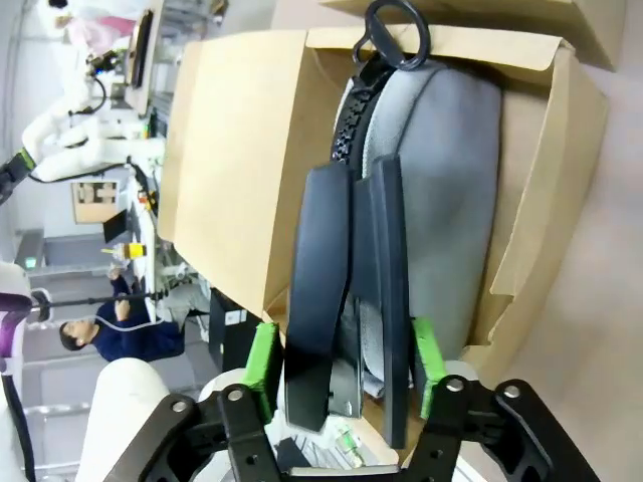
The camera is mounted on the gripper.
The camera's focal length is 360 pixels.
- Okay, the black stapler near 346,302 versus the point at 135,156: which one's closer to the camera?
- The black stapler near 346,302
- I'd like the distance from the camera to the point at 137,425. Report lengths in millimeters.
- Around 332 mm
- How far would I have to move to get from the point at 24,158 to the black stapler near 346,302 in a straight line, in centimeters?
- Around 31.8 cm
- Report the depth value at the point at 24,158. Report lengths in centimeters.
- Around 24.6 cm
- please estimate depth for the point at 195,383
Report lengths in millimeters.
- Around 3064 mm
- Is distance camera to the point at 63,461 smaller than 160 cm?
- No
